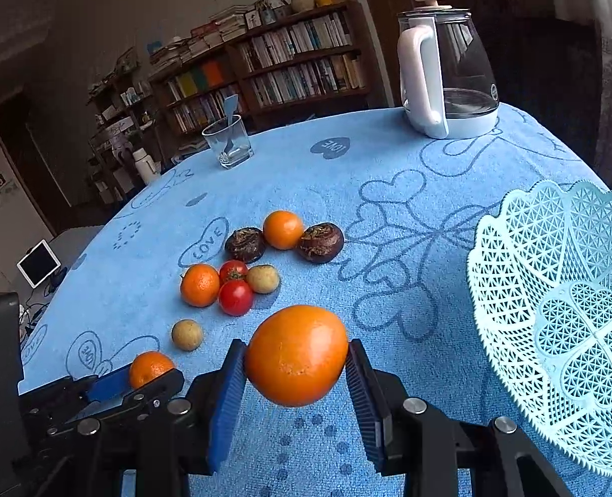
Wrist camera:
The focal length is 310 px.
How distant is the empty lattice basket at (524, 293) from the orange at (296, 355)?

About 170 mm.

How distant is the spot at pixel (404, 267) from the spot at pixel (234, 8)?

About 1917 mm.

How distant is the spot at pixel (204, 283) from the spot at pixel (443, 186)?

About 251 mm.

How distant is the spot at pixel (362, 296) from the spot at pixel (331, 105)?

About 1767 mm.

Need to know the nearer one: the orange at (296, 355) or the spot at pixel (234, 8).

The nearer one is the orange at (296, 355).

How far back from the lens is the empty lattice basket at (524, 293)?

It's roughly 171 mm from the lens.

